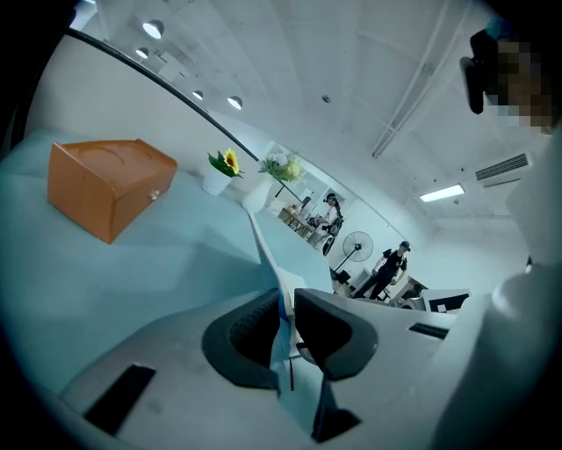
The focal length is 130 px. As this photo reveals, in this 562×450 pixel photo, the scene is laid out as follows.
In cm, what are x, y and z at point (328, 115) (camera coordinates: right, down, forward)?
(130.1, -315.4, 310.5)

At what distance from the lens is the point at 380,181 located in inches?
122.09

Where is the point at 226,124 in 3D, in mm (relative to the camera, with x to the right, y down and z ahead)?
(-2269, -3920, 4240)

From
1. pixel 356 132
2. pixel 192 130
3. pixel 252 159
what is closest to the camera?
pixel 192 130

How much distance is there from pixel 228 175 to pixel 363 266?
3.861 meters

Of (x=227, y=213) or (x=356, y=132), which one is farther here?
(x=356, y=132)

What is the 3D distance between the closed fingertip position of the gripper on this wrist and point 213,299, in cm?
12.7

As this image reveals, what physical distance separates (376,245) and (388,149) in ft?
8.226

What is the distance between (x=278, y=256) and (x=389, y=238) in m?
3.953

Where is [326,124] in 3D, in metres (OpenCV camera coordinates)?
(1.284, -3.040, 3.378)

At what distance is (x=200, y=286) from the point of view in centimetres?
16.0

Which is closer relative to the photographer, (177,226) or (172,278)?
(172,278)

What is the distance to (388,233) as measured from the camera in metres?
3.090

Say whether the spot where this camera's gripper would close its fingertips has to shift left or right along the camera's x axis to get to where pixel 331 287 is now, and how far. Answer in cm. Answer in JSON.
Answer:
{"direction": "right", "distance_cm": 18.3}

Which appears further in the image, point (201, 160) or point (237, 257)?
point (201, 160)

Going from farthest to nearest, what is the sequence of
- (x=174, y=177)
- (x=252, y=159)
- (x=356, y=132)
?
(x=356, y=132)
(x=252, y=159)
(x=174, y=177)

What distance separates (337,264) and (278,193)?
280.7cm

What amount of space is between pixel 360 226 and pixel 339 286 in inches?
65.90

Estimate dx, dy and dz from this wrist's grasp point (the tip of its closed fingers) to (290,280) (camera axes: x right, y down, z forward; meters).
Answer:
(0.008, 0.088, 0.204)

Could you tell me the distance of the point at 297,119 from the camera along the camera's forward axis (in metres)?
3.557

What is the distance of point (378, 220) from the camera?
3.190m

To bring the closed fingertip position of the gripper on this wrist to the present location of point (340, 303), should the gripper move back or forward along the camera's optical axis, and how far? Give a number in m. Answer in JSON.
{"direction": "back", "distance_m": 0.040}

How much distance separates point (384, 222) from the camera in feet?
10.293

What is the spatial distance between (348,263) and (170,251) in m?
3.831

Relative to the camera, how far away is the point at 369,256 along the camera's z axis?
3.032 metres

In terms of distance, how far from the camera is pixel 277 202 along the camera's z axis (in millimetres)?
1256

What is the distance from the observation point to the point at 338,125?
3.152 meters
